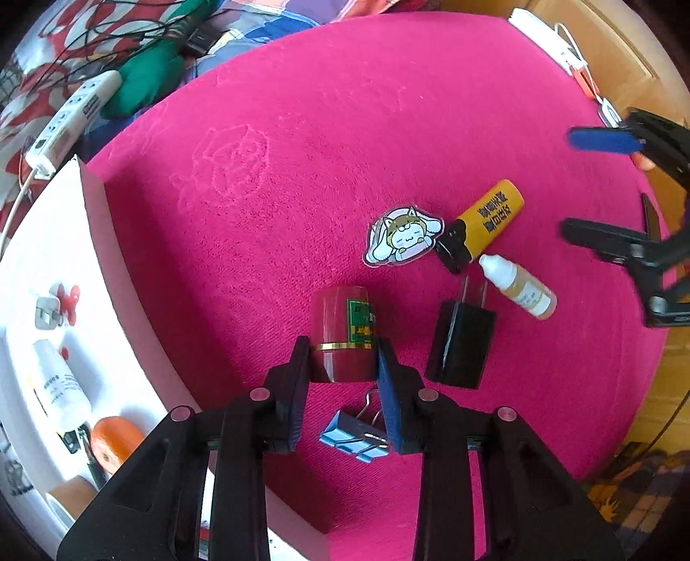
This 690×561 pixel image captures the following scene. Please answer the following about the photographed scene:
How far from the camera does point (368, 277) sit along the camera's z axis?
0.447 ft

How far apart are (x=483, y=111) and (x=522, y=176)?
63 mm

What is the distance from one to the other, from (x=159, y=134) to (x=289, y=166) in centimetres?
10.9

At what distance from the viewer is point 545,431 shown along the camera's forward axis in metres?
0.13

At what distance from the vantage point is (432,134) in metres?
0.15

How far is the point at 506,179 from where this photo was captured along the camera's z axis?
143 mm

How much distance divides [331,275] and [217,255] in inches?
2.44

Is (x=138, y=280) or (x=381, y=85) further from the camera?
(x=381, y=85)

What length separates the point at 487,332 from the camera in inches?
4.69

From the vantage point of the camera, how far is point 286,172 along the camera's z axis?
13.9 centimetres

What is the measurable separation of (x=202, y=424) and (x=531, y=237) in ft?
0.69

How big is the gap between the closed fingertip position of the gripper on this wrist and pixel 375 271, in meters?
0.04

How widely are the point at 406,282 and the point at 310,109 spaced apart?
0.12 m

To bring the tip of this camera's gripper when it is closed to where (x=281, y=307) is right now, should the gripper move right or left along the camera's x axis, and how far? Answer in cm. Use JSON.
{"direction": "left", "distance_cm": 3.0}

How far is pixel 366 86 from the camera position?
0.501 feet

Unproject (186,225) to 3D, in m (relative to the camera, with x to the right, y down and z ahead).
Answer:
(-0.089, -0.033, 0.130)

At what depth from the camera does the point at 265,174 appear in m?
0.14

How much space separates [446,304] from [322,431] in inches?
3.63

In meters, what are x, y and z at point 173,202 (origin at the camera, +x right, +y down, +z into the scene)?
(-0.101, -0.048, 0.131)

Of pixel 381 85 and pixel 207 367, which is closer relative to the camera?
pixel 207 367

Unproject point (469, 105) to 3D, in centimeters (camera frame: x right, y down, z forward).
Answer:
(10.2, -14.2, 16.0)

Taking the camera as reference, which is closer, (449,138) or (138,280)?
(138,280)

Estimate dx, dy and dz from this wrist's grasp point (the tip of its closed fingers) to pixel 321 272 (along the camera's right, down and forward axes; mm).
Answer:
(-10, -40, 4)

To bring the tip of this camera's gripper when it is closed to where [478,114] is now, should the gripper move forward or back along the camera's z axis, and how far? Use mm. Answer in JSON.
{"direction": "forward", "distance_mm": 29}

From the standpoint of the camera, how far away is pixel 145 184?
0.13m
